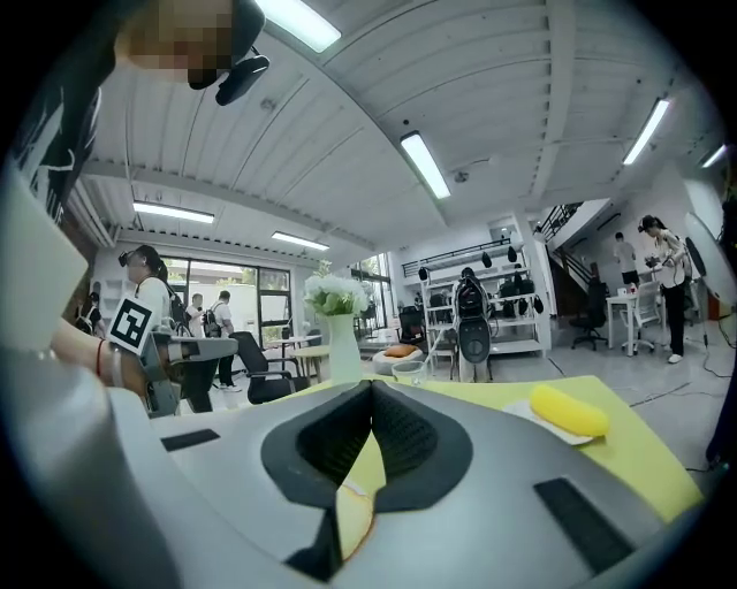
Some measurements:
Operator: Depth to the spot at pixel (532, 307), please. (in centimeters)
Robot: 216.6 cm
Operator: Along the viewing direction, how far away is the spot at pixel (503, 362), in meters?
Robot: 2.406 m
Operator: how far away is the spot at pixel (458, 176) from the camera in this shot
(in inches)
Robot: 67.6 in
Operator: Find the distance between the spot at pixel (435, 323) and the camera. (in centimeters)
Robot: 335.8 cm
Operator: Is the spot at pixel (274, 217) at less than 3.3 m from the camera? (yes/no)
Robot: yes
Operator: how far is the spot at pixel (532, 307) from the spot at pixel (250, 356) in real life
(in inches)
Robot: 147.6 in
